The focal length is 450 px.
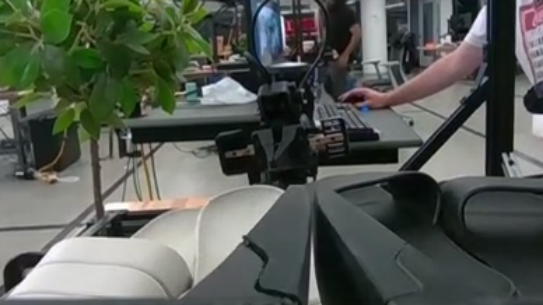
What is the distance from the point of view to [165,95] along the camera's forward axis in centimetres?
51.4

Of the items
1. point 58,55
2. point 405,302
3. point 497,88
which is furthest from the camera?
point 497,88

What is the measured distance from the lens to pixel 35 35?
41.9cm

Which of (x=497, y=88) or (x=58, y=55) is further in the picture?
(x=497, y=88)

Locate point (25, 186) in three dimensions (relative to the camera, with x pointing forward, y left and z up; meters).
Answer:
(3.183, 1.734, -0.240)

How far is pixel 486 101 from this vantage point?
774mm

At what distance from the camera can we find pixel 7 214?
276.3 cm

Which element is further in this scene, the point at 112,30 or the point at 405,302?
the point at 112,30

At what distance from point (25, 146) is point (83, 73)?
356.5cm

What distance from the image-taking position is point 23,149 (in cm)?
352.1

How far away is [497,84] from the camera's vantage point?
0.75 metres

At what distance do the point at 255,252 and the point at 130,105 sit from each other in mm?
435

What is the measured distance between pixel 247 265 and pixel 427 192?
32.5 cm

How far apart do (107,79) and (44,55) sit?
0.06 metres

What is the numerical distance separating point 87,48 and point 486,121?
67.0 centimetres

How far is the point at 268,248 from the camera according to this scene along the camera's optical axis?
73 mm

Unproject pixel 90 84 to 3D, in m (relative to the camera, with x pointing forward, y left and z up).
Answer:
(0.446, 0.181, 0.068)

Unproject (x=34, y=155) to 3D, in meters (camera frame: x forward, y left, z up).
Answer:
(3.519, 1.858, -0.025)

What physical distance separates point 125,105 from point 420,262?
17.48 inches

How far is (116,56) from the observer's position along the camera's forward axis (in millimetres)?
443

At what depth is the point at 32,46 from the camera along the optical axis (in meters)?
0.42

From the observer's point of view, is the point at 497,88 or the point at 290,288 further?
the point at 497,88

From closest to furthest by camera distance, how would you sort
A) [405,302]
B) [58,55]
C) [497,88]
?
[405,302] < [58,55] < [497,88]
